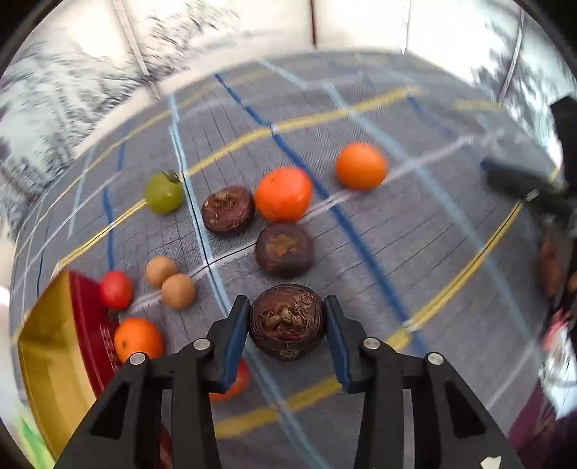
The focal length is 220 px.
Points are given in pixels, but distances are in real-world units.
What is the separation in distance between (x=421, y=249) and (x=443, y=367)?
110 mm

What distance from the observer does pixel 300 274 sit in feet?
0.462

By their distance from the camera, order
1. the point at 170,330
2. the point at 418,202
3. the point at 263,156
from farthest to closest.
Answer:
the point at 263,156
the point at 418,202
the point at 170,330

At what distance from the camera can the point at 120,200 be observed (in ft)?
0.646

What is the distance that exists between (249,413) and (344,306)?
0.092 m

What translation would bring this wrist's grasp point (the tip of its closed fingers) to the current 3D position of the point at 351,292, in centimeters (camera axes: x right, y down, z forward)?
(4.2, -0.4, 0.6)

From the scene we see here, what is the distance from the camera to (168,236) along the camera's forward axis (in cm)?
16.8

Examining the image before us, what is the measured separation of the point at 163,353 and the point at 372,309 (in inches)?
5.70

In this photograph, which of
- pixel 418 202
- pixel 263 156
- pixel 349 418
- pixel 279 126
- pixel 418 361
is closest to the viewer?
pixel 418 361

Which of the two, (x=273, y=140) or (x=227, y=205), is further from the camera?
(x=273, y=140)

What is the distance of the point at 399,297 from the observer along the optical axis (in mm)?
133

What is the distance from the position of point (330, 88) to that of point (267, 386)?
369 millimetres

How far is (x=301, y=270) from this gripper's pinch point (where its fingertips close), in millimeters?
22

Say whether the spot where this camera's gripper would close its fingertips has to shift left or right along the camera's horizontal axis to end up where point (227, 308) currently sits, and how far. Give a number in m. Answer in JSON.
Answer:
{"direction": "left", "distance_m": 0.039}

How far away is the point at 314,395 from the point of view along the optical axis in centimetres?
11.0

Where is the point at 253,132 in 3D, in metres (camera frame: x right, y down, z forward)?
(-0.037, -0.123, 0.219)

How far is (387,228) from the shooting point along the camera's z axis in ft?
0.517

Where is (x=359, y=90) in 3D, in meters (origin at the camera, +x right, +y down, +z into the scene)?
(0.112, -0.241, 0.271)

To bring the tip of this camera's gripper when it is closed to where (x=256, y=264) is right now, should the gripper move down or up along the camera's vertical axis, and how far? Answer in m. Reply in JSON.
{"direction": "up", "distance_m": 0.022}

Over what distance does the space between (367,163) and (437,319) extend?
0.412ft

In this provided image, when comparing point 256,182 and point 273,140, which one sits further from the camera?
point 273,140

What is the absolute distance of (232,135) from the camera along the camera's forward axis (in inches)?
8.69

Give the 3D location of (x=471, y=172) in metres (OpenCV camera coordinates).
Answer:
(0.220, -0.087, 0.185)

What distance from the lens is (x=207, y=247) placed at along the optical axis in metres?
0.160

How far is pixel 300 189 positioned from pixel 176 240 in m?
0.106

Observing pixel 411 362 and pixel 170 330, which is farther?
pixel 170 330

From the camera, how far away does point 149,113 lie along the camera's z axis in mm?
307
